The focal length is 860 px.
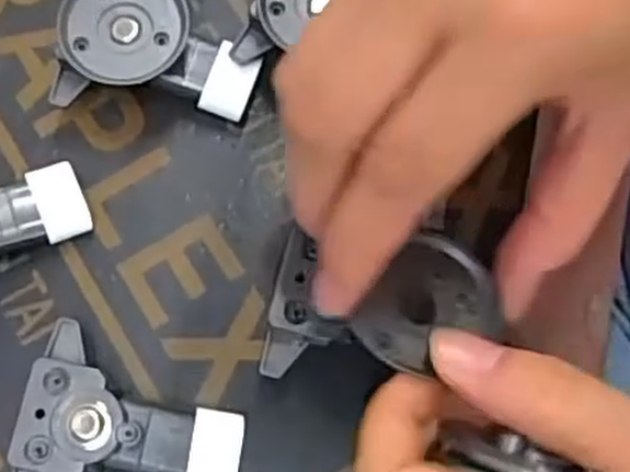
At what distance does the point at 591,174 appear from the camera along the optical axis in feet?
0.723

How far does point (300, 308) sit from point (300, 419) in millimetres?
57

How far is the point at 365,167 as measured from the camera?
0.654 feet

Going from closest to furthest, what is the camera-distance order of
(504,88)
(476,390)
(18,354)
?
(504,88)
(476,390)
(18,354)

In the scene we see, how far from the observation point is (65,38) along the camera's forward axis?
27.9 centimetres

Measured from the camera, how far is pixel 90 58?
0.277 meters

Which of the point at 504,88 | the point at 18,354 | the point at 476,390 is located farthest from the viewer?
the point at 18,354

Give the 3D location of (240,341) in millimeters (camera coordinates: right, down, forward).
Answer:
(-24, 34, 278)

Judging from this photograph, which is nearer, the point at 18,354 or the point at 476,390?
the point at 476,390

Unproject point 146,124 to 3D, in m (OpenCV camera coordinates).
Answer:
(-0.060, -0.040, 0.299)

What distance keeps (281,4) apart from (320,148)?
105 mm

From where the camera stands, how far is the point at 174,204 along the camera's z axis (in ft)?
0.955

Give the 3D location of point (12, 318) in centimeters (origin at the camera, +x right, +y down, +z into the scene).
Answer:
(-10.1, 2.8, 27.8)

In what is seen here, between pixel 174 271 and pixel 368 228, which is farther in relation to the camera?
pixel 174 271

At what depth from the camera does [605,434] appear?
0.656 ft

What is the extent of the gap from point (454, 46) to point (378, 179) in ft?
0.110

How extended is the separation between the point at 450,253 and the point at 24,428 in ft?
0.435

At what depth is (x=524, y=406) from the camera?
206mm

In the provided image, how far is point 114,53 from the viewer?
0.915 feet

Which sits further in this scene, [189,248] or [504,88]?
[189,248]

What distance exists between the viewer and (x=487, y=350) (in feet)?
0.710

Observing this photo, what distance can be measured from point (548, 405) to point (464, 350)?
2.4 cm

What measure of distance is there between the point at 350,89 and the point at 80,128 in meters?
0.138
